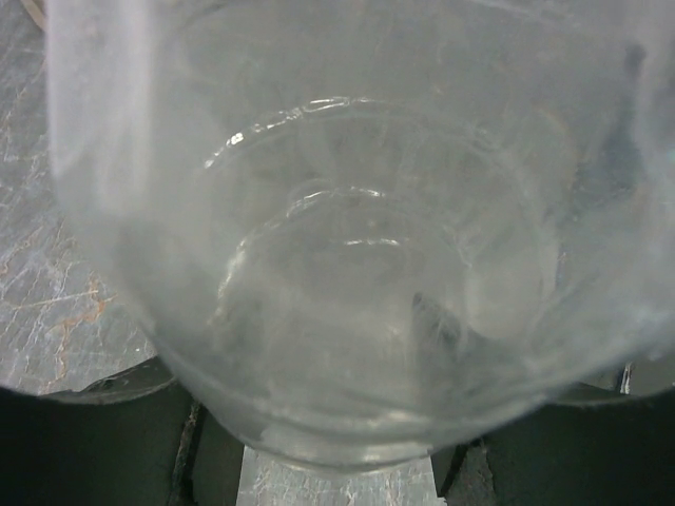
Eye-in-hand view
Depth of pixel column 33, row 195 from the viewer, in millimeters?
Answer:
~335 mm
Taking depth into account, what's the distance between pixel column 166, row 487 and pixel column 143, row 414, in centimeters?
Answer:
~2.0 cm
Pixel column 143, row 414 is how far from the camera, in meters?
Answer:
~0.061 m
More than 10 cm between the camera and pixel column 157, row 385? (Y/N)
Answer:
N
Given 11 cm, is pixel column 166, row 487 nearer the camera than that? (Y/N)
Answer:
Y
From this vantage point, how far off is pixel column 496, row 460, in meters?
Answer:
~0.073 m
